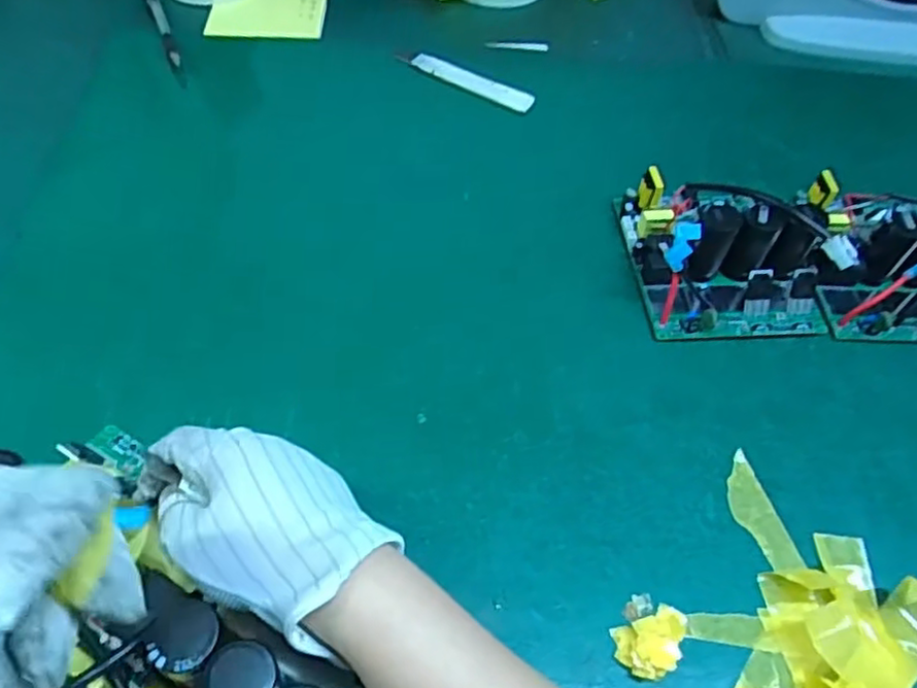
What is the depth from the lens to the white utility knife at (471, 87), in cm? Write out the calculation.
Edge pixels: (409, 58), (532, 107)
Actual size across the view ≈ 11.9 cm
Size in the image = √((532 − 409)² + (107 − 58)²) = 132 px
Focal length ≈ 690 px
Distance = focal length × actual size ÷ size in the image = 690 × 11.9 ÷ 132 = 62.2 cm
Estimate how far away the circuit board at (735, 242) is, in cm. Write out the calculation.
Edge pixels: (620, 238), (830, 238)
Actual size across the view ≈ 14.7 cm
Size in the image = 830 − 620 = 210 px
Distance = focal length × actual size ÷ size in the image = 690 × 14.7 ÷ 210 = 48.3 cm
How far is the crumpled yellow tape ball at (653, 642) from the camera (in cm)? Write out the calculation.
Edge pixels: (609, 635), (687, 635)
Actual size across the view ≈ 3.9 cm
Size in the image = 687 − 609 = 78 px
Distance = focal length × actual size ÷ size in the image = 690 × 3.9 ÷ 78 = 34.5 cm
